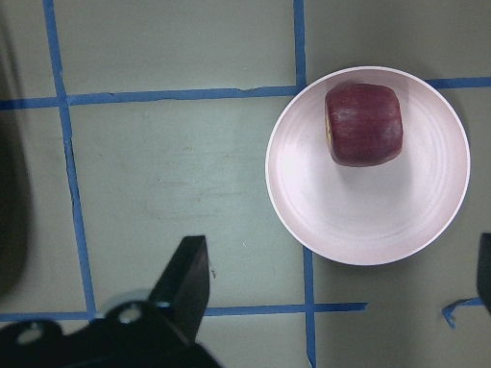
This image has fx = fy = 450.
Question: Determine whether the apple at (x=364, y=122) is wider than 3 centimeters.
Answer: Yes

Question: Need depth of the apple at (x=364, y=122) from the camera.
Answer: 0.381 meters

